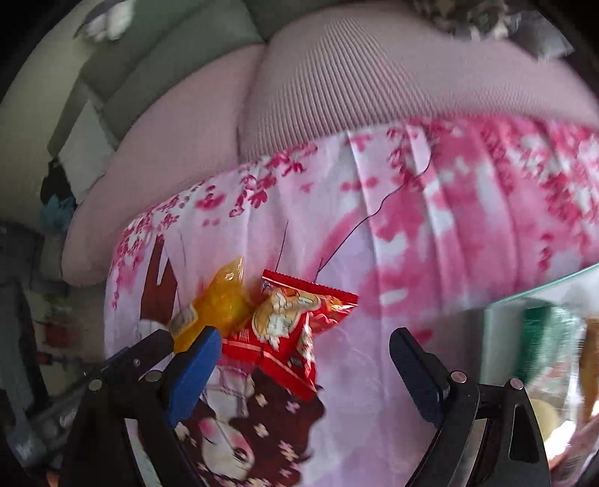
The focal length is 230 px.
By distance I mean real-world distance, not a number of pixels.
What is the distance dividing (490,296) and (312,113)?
0.828 feet

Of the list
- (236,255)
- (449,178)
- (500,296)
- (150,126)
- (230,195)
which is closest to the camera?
(500,296)

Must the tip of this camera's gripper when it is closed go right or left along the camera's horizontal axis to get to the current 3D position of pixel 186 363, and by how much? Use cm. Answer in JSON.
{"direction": "left", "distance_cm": 4.7}

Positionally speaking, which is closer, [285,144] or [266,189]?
[266,189]

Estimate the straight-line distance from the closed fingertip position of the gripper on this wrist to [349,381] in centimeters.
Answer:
5.8

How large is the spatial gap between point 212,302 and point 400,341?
124mm

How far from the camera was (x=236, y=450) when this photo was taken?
0.164 meters

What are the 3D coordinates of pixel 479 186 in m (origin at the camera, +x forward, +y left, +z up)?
(0.133, -0.137, 0.061)

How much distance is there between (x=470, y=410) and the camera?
0.048m

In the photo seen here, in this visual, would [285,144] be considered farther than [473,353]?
Yes

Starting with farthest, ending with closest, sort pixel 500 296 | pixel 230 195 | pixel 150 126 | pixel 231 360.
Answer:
pixel 150 126
pixel 230 195
pixel 231 360
pixel 500 296

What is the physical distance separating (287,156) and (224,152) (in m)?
0.152

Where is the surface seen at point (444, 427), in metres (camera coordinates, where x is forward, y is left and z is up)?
(0.045, -0.041, -0.047)

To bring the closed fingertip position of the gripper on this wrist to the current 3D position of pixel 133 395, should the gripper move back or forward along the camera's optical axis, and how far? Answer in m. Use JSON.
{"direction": "back", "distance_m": 0.075}

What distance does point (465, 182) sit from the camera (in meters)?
0.139

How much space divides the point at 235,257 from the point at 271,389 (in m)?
0.120

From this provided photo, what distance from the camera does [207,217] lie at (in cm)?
23.5

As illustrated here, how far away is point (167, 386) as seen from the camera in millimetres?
63

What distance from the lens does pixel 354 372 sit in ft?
0.478

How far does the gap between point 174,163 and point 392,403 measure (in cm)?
44.8

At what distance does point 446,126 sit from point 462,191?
75mm

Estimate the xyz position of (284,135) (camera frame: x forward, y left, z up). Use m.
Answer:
(0.244, 0.023, 0.154)

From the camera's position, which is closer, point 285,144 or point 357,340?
point 357,340

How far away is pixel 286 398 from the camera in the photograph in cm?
16.0

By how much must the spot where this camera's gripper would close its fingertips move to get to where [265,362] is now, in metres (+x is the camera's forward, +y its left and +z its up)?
(0.001, 0.024, -0.023)

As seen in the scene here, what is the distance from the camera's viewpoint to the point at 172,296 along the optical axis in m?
0.223

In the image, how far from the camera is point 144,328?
232mm
